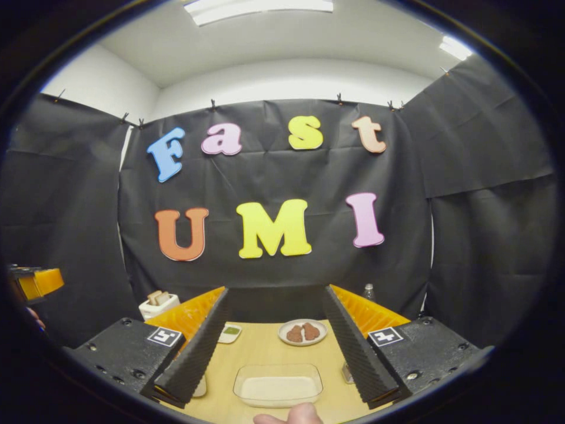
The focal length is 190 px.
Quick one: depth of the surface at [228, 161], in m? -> 0.960 m
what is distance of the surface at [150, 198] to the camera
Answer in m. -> 0.851 m
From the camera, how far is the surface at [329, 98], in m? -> 1.115 m
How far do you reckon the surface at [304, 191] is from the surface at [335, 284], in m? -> 0.570 m
